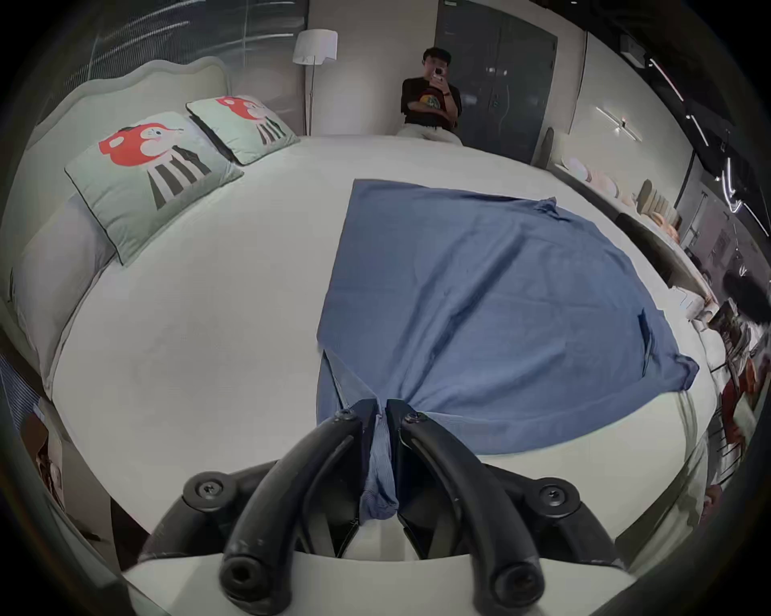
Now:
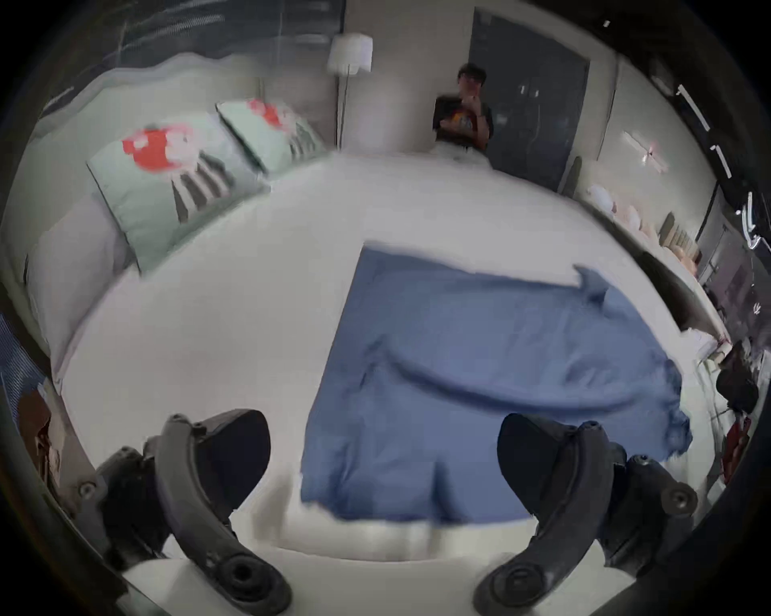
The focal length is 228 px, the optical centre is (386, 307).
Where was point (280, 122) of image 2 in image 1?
[249, 114]
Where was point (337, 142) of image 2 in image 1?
[307, 131]
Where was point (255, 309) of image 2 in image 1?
[235, 269]
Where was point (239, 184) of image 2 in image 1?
[214, 171]
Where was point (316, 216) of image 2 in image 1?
[290, 190]
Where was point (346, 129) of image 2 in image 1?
[314, 120]
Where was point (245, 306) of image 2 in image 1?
[225, 268]
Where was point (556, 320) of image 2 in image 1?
[534, 258]
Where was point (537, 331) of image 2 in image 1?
[516, 266]
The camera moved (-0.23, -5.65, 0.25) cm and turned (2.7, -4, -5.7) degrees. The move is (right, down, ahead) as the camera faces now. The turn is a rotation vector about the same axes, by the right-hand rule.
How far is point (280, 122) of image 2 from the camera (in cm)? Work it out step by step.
Match in image 1: (249, 114)
Lens distortion: too large to triangulate
Depth ≈ 62.5 cm
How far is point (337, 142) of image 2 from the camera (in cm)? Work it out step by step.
Match in image 1: (307, 131)
Lens distortion: too large to triangulate
Depth ≈ 206.3 cm
